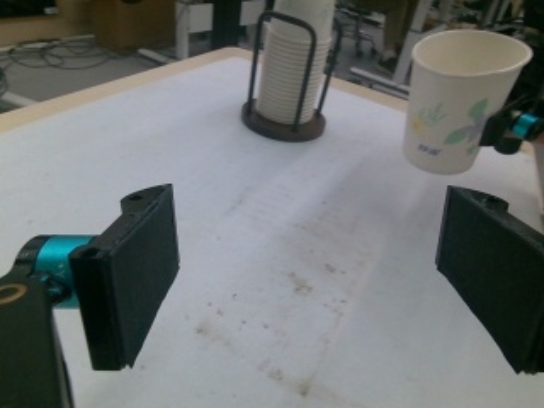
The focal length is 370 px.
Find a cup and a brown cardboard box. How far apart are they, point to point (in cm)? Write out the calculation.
Cup: at (470, 62), depth ≈ 25.2 cm
Brown cardboard box: at (133, 26), depth ≈ 232.8 cm
Offset in the image plane ≈ 146.1 cm
Depth offset = 232.8 − 25.2 = 207.6 cm
Distance = √(offset in the image plane² + depth offset²) = √(146.1² + 207.6²) = 253.9 cm
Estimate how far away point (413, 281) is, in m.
0.284
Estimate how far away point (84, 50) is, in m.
2.269
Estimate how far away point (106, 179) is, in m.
0.327
